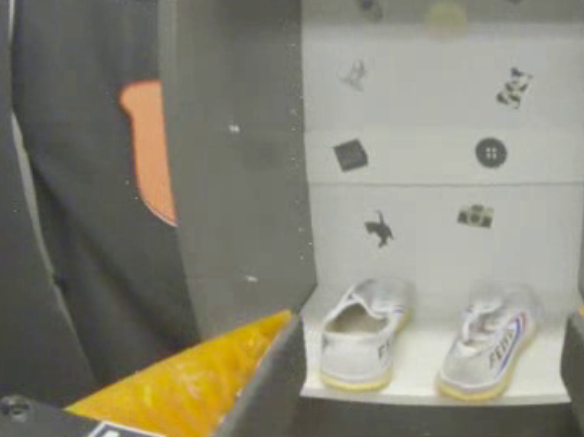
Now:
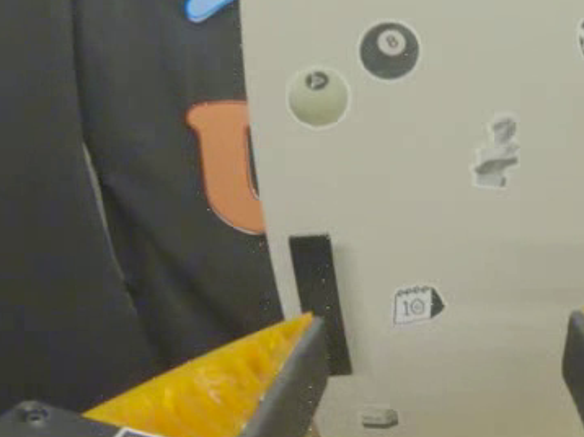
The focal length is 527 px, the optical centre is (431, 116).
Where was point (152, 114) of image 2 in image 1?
[86, 94]
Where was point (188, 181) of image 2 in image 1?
[119, 167]
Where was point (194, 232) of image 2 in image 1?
[120, 222]
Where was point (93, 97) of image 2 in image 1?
[29, 73]
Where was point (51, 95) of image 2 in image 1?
out of view
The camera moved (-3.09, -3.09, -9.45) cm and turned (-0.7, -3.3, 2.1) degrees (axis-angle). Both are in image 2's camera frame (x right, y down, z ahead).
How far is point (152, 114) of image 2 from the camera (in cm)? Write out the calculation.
Match in image 1: (86, 94)
Lens distortion: too large to triangulate
Depth by eye ≈ 92.4 cm
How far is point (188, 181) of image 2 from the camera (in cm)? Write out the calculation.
Match in image 1: (119, 167)
Lens distortion: too large to triangulate
Depth by eye ≈ 93.5 cm
